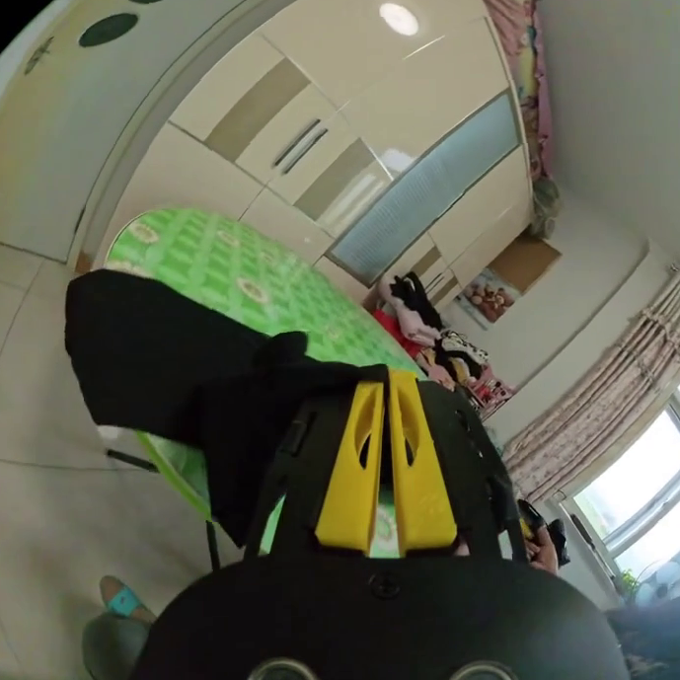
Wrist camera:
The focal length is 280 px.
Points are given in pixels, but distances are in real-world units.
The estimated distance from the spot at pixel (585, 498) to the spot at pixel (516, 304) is 7.4 feet.
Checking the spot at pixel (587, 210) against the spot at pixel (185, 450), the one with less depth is the spot at pixel (185, 450).
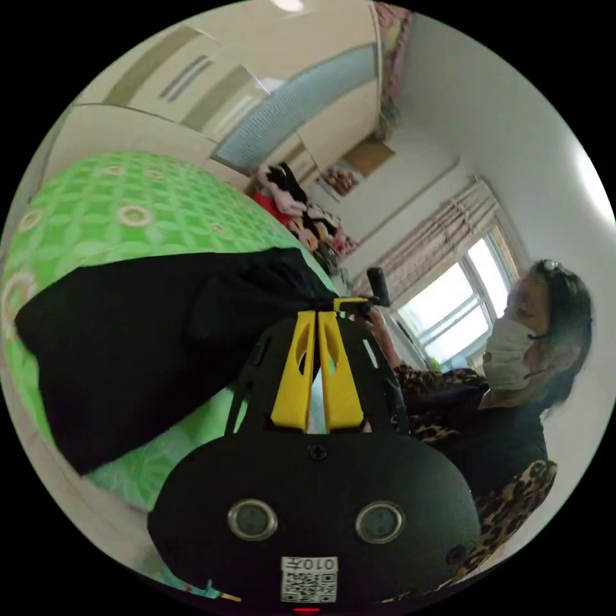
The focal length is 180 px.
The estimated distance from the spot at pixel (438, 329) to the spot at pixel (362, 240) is 7.1 feet.
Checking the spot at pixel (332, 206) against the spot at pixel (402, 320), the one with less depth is the spot at pixel (332, 206).
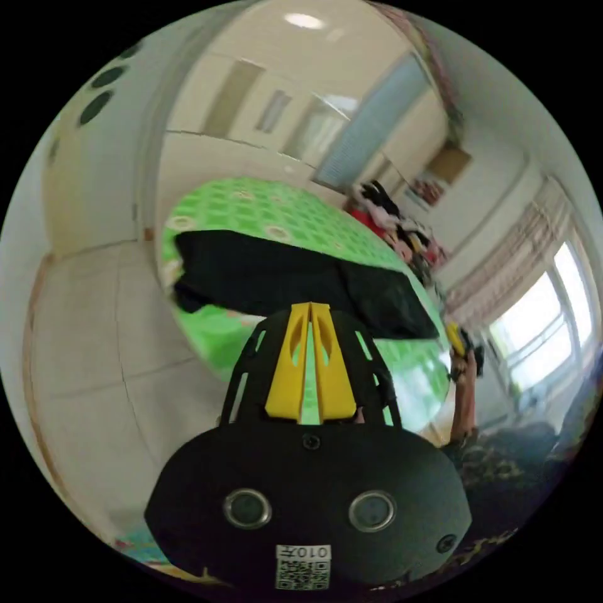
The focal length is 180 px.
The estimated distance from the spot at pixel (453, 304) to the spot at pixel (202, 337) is 8.7 feet.
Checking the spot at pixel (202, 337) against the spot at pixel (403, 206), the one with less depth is the spot at pixel (202, 337).
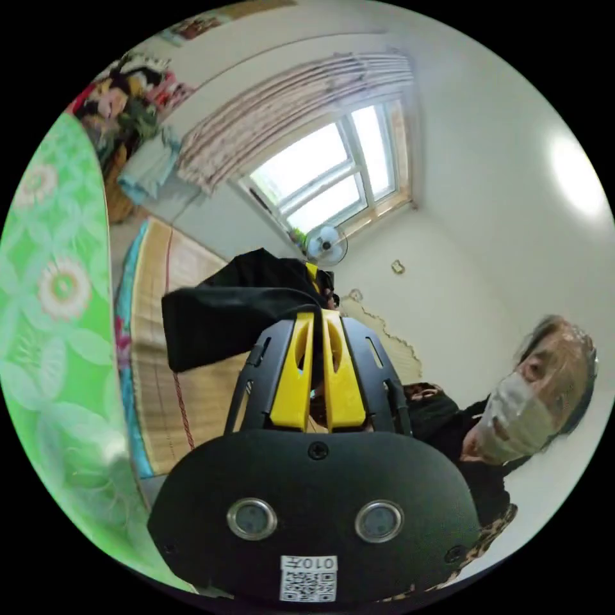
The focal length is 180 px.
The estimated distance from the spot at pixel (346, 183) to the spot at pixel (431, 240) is 6.1 feet.
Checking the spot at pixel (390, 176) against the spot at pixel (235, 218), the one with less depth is the spot at pixel (235, 218).
